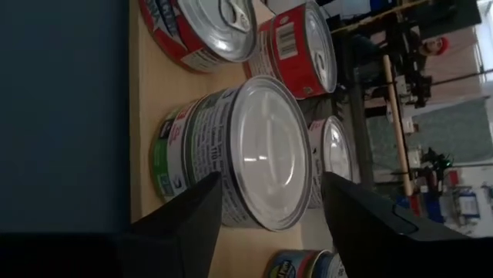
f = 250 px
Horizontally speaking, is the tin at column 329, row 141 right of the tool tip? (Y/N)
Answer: Y
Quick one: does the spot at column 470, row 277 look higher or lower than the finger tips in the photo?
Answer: lower
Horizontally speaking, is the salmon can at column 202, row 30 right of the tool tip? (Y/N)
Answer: N
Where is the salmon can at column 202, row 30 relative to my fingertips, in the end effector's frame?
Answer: left 39 millimeters; up 65 millimeters; forward 71 millimeters
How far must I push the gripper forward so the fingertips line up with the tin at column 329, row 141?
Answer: roughly 104 millimeters
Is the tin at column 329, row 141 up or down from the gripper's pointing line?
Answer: down
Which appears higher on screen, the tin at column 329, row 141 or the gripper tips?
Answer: the tin at column 329, row 141
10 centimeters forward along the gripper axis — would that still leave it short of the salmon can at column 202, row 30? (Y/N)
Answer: N
